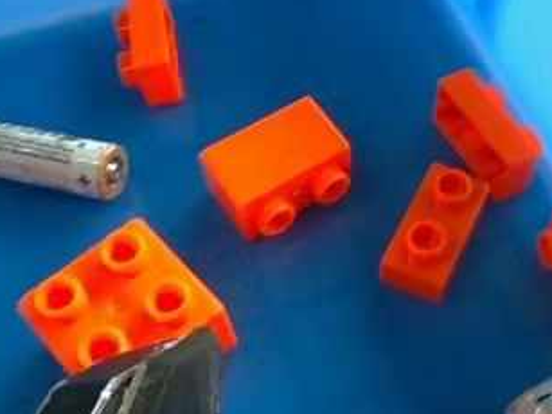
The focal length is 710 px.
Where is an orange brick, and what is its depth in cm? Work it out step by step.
Location: (124, 296)
Edge pixels: (64, 365), (193, 274)
Span in pixels = sqrt((193 - 64)^2 + (365 - 274)^2) = 158 px
Physical span: about 3.0 cm
Depth = focal length * physical span / span in pixels = 710 * 3.0 / 158 = 13.5 cm
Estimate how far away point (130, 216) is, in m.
0.172
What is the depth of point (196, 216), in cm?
17.2
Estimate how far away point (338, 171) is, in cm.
16.5
